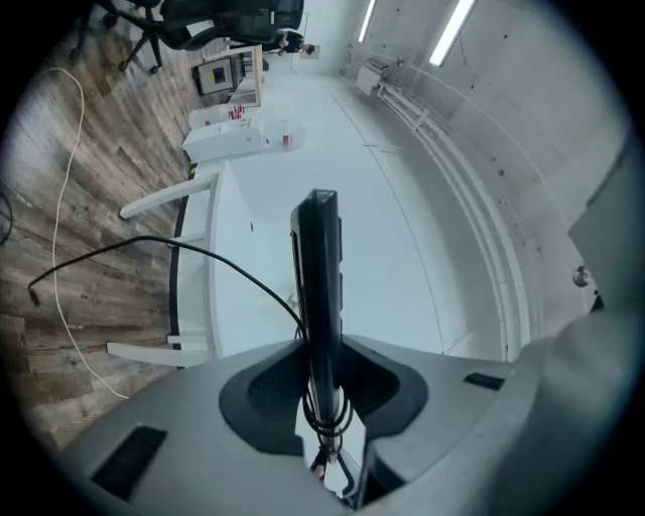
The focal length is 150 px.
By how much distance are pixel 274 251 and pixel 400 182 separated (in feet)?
5.568

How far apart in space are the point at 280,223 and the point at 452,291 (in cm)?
188.5

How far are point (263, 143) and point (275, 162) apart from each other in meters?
0.305

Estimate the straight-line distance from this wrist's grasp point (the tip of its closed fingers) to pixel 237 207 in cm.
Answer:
89.7

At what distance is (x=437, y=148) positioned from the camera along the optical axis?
1441 mm

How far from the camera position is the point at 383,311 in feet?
3.814

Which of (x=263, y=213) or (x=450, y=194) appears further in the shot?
(x=450, y=194)

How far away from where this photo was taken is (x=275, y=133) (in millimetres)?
1376

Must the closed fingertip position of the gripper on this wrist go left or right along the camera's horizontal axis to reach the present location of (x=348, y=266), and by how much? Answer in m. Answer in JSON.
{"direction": "right", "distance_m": 0.199}

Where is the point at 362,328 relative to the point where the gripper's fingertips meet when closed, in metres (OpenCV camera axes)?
(0.298, 0.486, 0.988)

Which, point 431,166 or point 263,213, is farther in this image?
point 431,166

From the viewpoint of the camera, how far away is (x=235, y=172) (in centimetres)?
133.5

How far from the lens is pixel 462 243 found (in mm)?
1496

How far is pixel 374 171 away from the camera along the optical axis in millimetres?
1640

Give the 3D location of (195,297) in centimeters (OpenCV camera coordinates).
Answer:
(-96.0, 29.6, 92.7)

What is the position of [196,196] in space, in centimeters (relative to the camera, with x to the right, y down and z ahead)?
(-124.0, -61.3, 117.1)

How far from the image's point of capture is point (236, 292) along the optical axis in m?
0.635

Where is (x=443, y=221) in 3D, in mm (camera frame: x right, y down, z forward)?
(1554, -481, 1622)

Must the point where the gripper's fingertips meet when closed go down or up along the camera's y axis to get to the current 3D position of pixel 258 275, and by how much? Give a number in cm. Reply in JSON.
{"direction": "down", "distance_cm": 7.5}

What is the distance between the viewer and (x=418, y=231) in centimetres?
148.5

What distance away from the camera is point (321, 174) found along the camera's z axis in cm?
148.6

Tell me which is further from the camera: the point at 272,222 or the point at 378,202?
the point at 378,202

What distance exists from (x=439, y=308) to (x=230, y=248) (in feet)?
5.893

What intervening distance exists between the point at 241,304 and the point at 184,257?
844mm

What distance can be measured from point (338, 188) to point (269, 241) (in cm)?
86.2
